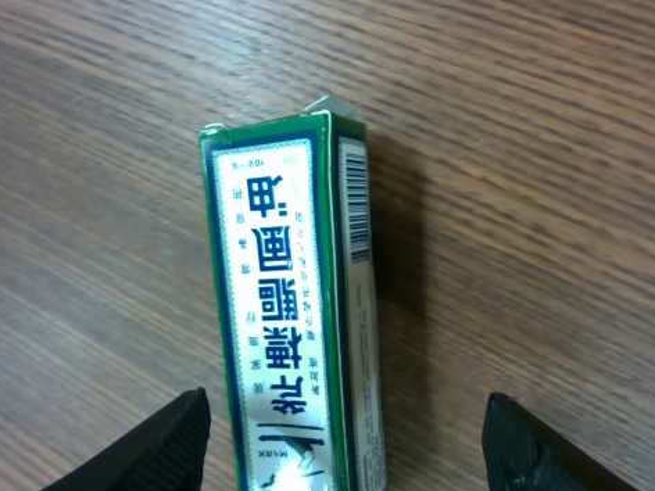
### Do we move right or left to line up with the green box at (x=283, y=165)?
left

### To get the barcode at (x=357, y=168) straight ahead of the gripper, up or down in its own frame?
up

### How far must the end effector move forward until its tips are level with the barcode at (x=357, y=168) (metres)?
0.027 metres

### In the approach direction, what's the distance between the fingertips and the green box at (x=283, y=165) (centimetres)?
1.8 centimetres

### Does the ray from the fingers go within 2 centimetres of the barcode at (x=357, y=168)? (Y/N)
N

